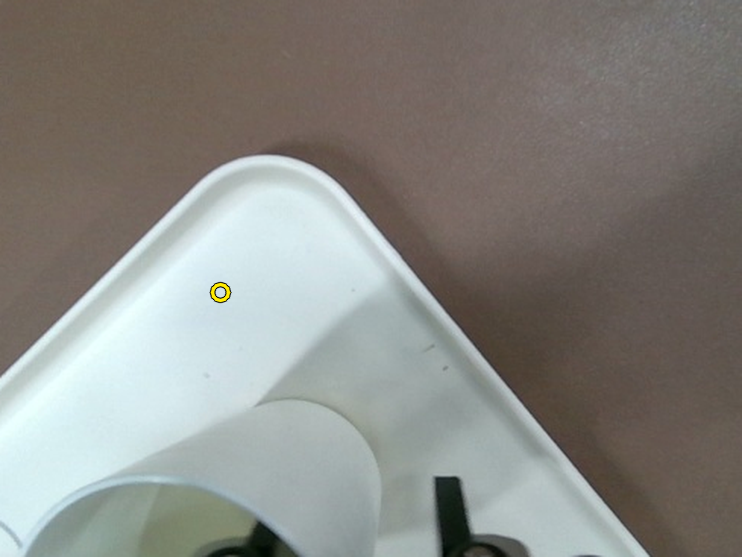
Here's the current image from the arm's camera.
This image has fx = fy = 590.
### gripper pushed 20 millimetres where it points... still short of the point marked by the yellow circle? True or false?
true

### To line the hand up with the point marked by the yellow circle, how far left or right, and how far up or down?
50 millimetres to the left; 56 millimetres up

